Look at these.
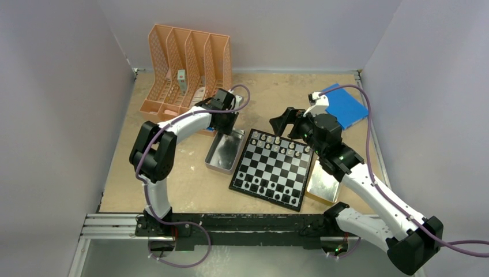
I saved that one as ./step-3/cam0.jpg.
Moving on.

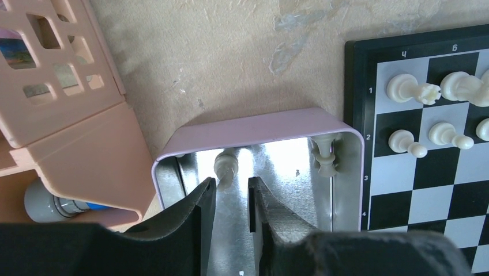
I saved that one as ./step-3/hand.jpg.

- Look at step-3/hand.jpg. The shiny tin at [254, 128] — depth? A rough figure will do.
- 15 centimetres.
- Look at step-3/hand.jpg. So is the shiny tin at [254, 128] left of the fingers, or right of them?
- Right.
